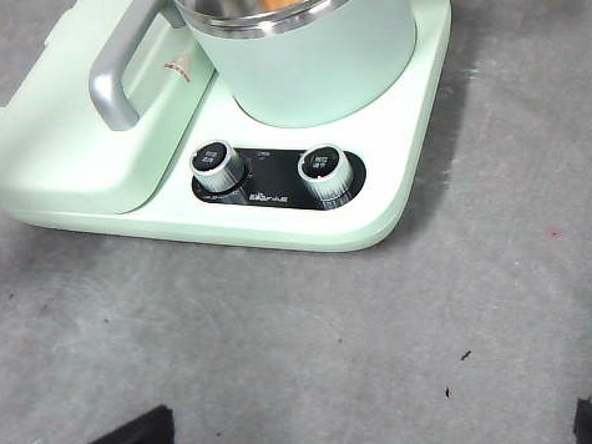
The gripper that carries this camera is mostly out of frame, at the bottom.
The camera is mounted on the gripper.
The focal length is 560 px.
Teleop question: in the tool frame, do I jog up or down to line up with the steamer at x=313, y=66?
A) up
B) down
A) up
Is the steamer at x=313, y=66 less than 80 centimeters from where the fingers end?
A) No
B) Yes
B) Yes
